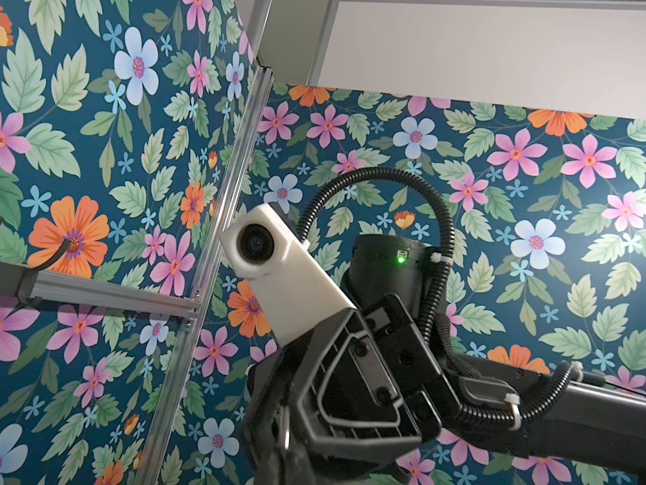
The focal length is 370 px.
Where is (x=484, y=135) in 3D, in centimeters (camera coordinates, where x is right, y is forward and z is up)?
(31.8, 78.9, 20.0)

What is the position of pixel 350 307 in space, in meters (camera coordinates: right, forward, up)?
(0.012, 0.190, -0.031)

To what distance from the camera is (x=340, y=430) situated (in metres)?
0.139

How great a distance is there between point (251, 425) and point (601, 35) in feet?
3.377

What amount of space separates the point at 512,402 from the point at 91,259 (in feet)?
1.664

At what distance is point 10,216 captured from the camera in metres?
0.365

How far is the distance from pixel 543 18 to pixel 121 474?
1.221 meters

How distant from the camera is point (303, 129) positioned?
849 millimetres

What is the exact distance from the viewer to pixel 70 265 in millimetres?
452

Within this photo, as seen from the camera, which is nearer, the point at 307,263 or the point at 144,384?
the point at 307,263

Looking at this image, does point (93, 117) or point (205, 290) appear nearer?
point (93, 117)

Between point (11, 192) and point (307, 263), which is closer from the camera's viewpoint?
point (307, 263)

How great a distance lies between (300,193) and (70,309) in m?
0.488

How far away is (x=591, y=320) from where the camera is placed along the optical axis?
0.692 metres

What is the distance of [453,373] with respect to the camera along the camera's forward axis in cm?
25.9

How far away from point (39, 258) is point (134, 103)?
0.234 m

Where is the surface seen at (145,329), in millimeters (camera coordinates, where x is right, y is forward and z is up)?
(-323, 635, -148)

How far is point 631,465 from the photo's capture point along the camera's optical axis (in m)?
0.281

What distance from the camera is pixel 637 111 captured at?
79.0 cm

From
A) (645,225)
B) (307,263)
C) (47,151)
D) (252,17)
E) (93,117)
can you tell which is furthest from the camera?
(252,17)

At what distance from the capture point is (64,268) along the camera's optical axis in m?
0.443

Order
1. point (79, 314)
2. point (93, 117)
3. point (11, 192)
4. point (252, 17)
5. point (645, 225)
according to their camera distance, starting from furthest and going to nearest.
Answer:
point (252, 17) → point (645, 225) → point (79, 314) → point (93, 117) → point (11, 192)

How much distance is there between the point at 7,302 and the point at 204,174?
413 mm
